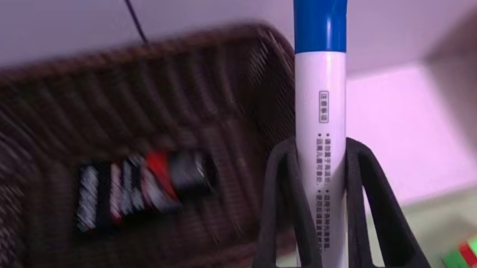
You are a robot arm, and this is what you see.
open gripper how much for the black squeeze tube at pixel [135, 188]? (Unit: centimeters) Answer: 6 centimeters
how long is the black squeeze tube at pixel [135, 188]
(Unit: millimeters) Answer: 126 millimeters
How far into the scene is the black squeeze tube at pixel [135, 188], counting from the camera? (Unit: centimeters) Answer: 31 centimeters
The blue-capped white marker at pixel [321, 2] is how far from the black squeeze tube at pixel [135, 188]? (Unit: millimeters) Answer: 259 millimeters
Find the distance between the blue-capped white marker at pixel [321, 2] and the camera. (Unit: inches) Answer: 4 inches
